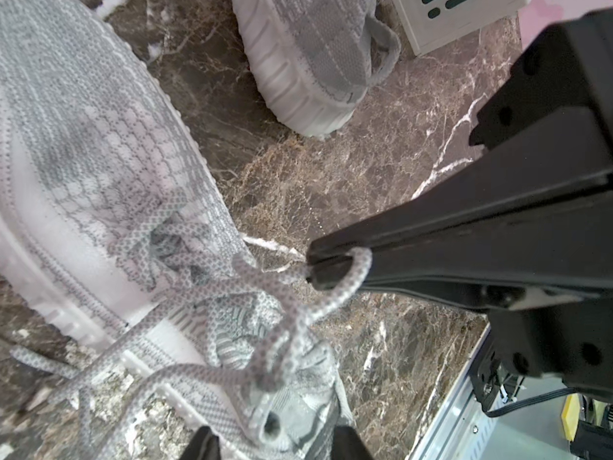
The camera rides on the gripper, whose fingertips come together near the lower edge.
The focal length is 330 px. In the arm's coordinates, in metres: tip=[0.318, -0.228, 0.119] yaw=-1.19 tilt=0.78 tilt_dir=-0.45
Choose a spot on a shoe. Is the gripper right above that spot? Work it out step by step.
Shoe: at (305, 7)
Where the gripper would land: (163, 359)
Gap right in the image: about 0.046 m
Gap up in the image: about 0.165 m
Image right, in the arm's axes = (cos(yaw), sin(yaw)) = (cos(-1.19), sin(-1.19)) = (0.372, -0.928)
Image up, in the arm's axes = (-sin(yaw), cos(yaw)) = (0.928, 0.372)
Move = gap right * image right + gap up * image up = 0.046 * (0.372, -0.928) + 0.165 * (0.928, 0.372) = (0.170, 0.019) m
New position = tip + move = (0.318, -0.228) + (0.170, 0.019) = (0.488, -0.209) m
Length of the move = sqrt(0.170^2 + 0.019^2) = 0.171 m
Lined up (within 0.02 m)? 0.171 >= 0.02, so no
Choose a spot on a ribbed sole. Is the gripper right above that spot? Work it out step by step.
Ribbed sole: at (302, 105)
Where the gripper would land: (163, 359)
Gap right in the image: about 0.067 m
Gap up in the image: about 0.136 m
Image right, in the arm's axes = (cos(yaw), sin(yaw)) = (cos(-1.19), sin(-1.19)) = (0.372, -0.928)
Image up, in the arm's axes = (-sin(yaw), cos(yaw)) = (0.928, 0.372)
Move = gap right * image right + gap up * image up = 0.067 * (0.372, -0.928) + 0.136 * (0.928, 0.372) = (0.151, -0.012) m
New position = tip + move = (0.318, -0.228) + (0.151, -0.012) = (0.469, -0.240) m
Length of the move = sqrt(0.151^2 + (-0.012)^2) = 0.151 m
Lined up (within 0.02 m)? 0.151 >= 0.02, so no
